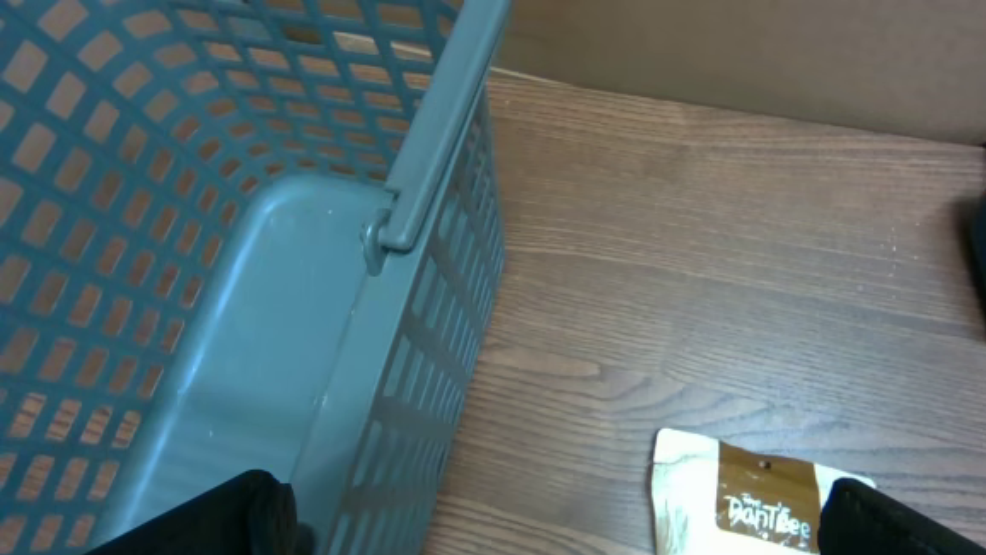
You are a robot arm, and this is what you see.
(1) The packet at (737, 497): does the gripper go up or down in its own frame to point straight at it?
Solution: Down
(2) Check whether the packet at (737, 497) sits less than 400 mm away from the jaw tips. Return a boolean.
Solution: True
